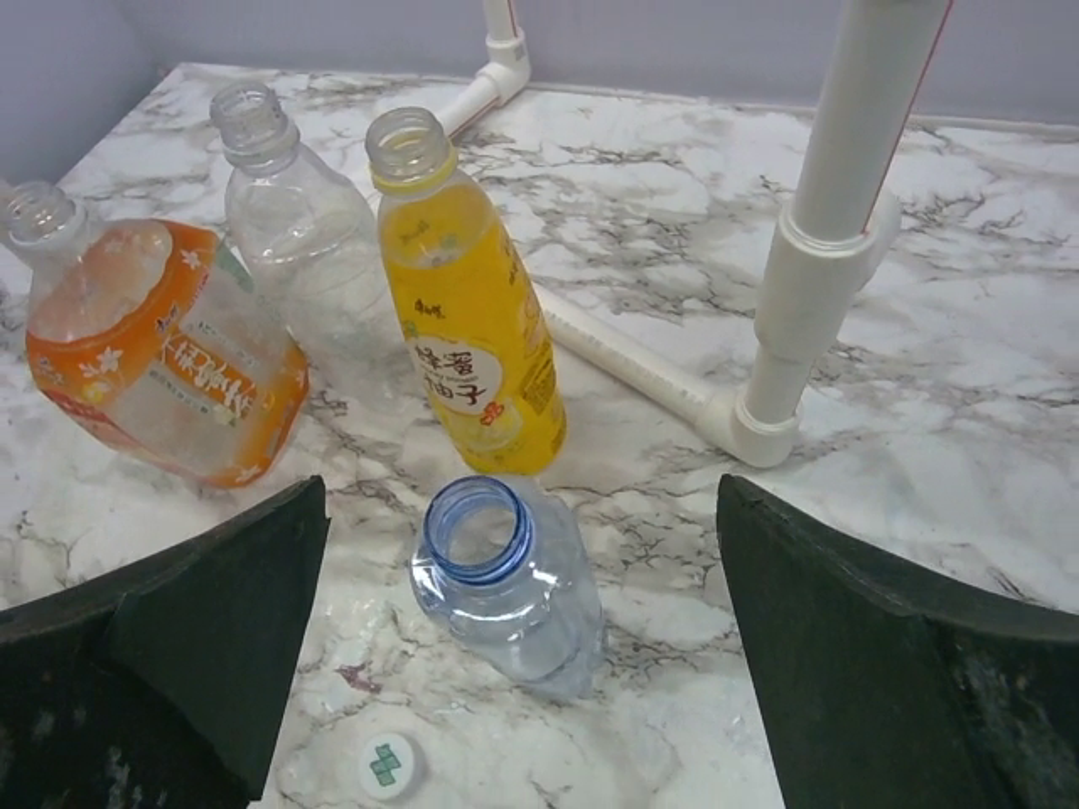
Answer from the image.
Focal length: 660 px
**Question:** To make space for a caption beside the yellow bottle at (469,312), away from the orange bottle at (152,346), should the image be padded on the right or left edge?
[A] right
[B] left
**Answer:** [A] right

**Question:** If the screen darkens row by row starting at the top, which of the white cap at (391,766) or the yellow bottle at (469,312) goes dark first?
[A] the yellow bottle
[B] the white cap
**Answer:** [A] the yellow bottle

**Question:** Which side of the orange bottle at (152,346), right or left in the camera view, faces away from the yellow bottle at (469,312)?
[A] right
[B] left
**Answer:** [B] left

